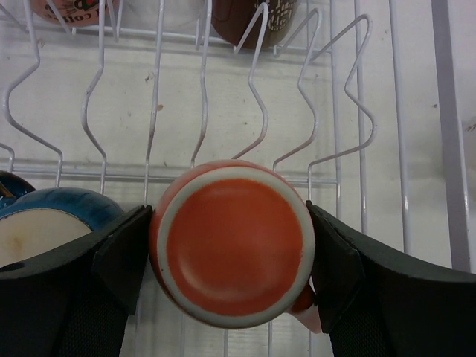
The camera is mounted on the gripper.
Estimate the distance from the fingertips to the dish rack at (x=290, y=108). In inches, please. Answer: about 5.5 in
